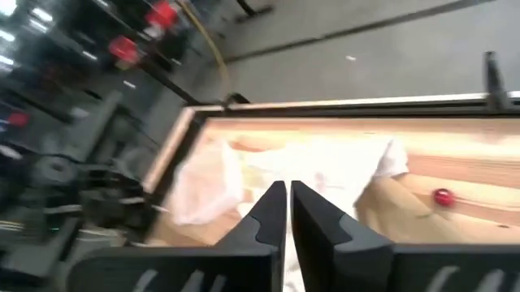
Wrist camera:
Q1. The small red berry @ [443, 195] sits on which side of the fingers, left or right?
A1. right

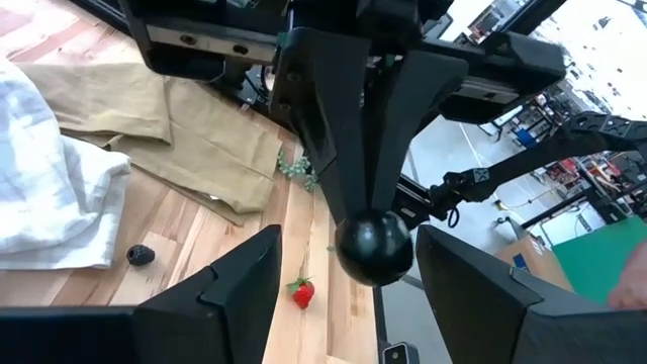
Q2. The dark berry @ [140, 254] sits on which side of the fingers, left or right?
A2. left

